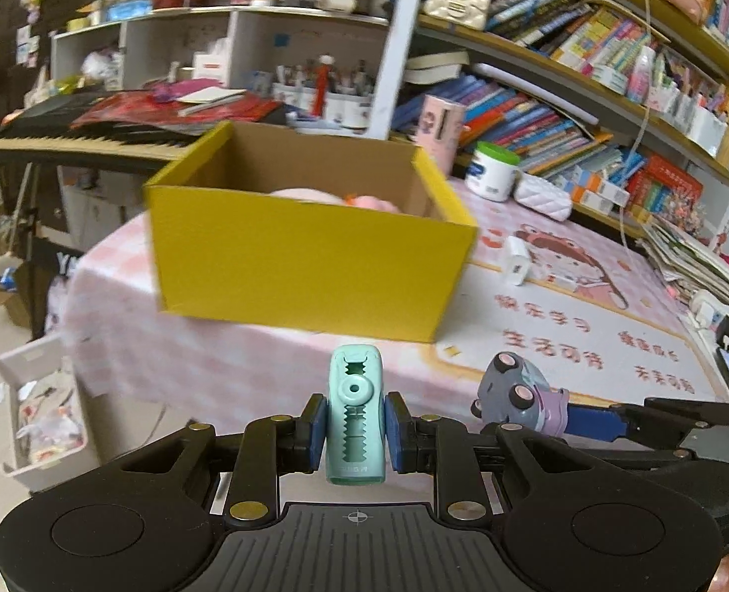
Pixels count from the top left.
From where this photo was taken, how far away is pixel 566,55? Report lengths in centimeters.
63.7
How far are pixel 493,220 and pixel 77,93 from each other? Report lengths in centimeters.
130.8
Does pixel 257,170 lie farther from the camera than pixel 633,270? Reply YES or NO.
NO
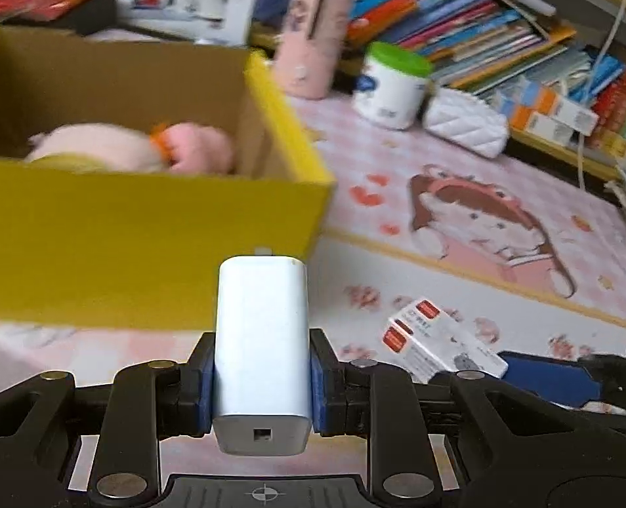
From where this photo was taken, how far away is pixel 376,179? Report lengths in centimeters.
55.1
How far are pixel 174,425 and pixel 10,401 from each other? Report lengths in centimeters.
3.5
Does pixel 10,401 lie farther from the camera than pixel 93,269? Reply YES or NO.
NO
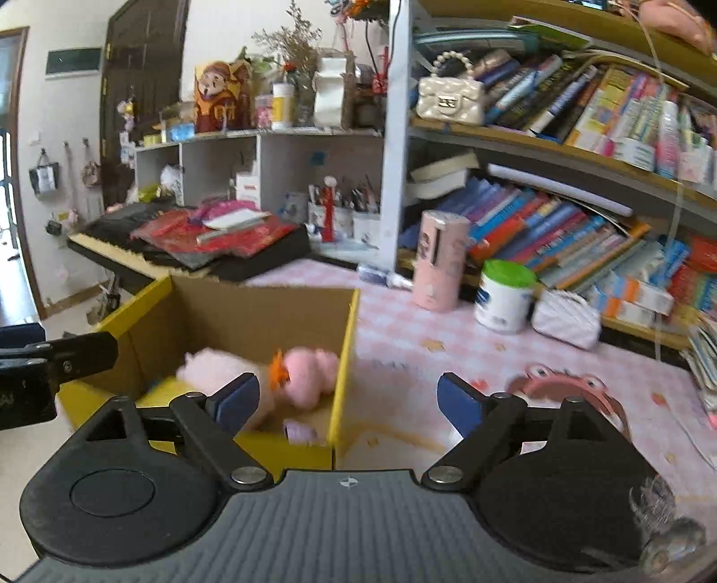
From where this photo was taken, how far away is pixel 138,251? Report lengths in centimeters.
77.1
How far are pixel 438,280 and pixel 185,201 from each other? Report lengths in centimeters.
97.5
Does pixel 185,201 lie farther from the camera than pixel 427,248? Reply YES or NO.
YES
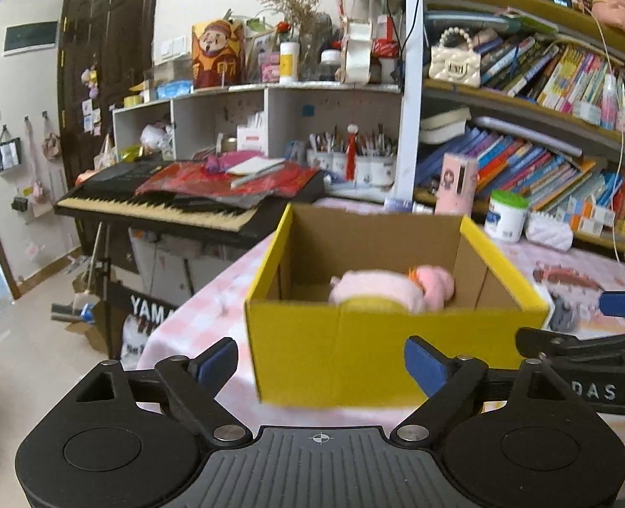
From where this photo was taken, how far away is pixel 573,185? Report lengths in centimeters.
62.7
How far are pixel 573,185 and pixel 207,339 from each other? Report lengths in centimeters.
93.9
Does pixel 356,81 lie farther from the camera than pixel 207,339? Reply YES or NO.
YES
